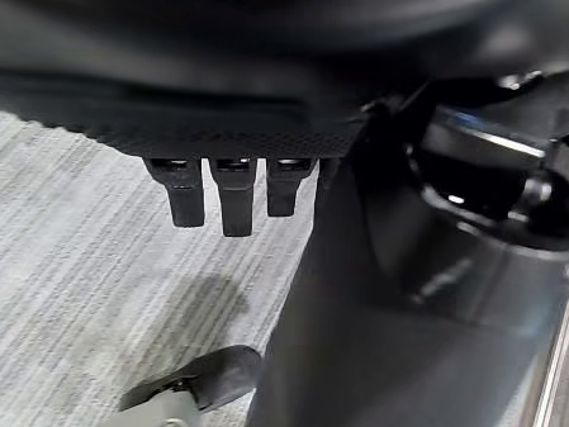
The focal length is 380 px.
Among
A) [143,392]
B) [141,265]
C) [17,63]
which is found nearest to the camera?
[17,63]

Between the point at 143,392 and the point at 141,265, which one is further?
the point at 141,265

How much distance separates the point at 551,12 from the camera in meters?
0.05

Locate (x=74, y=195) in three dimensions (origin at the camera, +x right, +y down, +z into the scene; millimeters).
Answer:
(-313, -27, 561)

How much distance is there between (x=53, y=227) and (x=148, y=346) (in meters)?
0.22

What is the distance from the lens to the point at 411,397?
6.7cm

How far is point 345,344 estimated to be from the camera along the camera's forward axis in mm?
69

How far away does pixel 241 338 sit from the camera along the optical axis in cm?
60.2

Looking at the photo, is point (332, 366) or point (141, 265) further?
point (141, 265)

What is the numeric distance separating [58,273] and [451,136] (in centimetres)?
60.0

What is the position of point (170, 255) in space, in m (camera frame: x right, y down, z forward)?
(-0.176, 0.064, 0.590)

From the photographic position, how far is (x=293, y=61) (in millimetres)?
53

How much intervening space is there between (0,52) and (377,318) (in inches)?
2.69

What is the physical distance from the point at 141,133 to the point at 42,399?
1.924 ft

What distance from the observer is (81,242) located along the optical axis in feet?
1.82

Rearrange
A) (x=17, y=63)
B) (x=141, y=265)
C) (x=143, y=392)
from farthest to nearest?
(x=141, y=265), (x=143, y=392), (x=17, y=63)

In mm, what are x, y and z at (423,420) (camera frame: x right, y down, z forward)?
(24, 35, 68)

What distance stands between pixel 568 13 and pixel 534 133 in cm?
1.7

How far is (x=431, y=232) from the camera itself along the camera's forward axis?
0.06m

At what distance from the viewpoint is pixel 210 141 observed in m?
0.08

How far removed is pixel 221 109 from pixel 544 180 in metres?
0.05

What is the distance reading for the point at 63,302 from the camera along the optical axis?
53.7cm

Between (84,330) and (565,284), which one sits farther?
(84,330)
